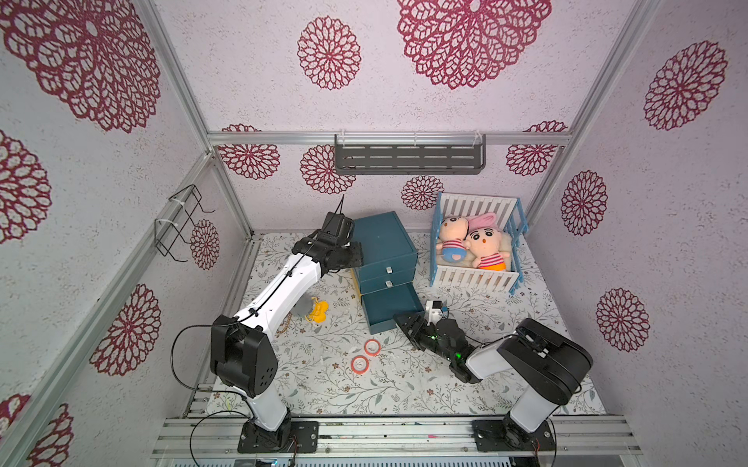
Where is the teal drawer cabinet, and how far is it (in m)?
(384, 282), 0.940 m
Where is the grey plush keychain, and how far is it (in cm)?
(304, 307), 94.5 cm
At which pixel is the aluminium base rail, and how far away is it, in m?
(575, 436), 0.774 m
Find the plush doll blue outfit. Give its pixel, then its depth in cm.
(453, 230), 104.6 cm
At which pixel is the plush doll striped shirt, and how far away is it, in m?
(484, 243), 0.998 m
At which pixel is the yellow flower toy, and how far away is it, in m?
(318, 315), 0.989 m
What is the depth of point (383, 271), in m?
0.872
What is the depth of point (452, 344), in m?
0.714
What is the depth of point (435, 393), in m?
0.830
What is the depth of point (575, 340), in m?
0.975
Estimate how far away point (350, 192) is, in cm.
114.1
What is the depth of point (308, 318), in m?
0.979
